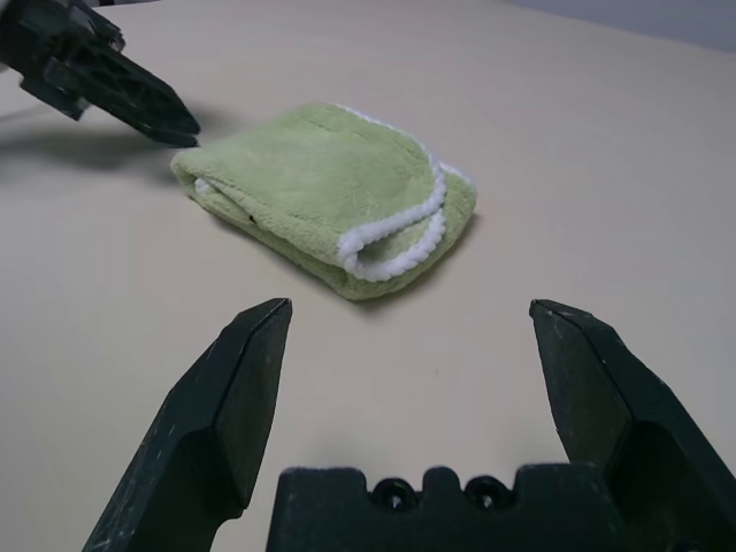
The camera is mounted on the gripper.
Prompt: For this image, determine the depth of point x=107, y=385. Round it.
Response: Maybe 8 in.

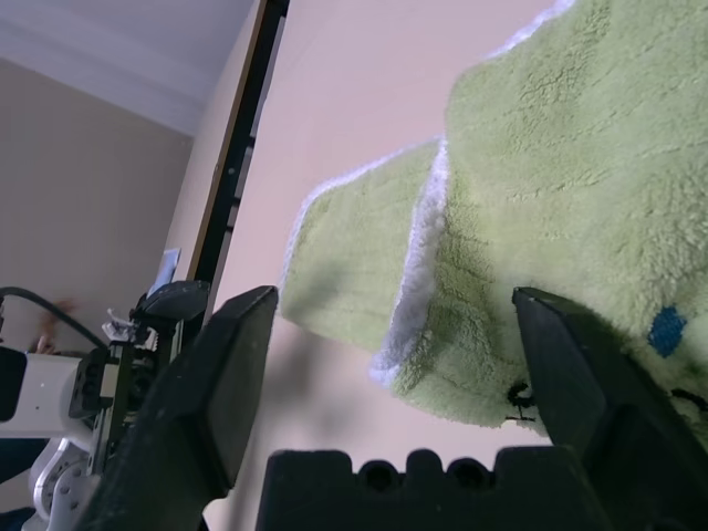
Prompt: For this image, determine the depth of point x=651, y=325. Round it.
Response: Maybe 4 in.

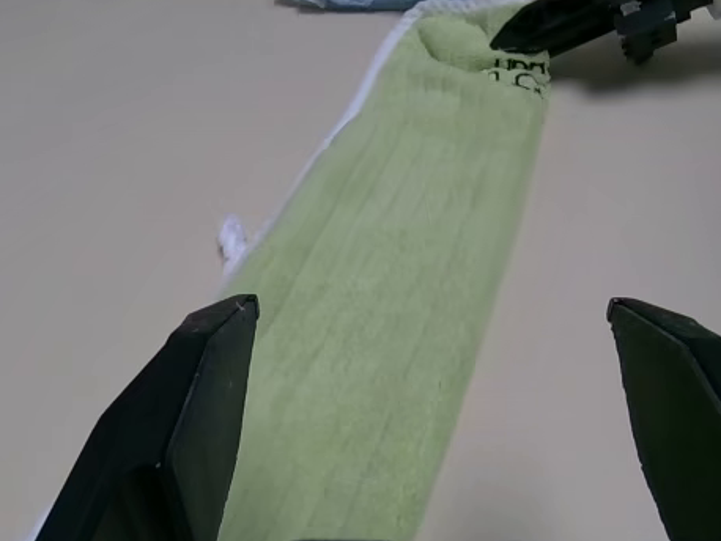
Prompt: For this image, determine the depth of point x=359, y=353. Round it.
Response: Maybe 10 in.

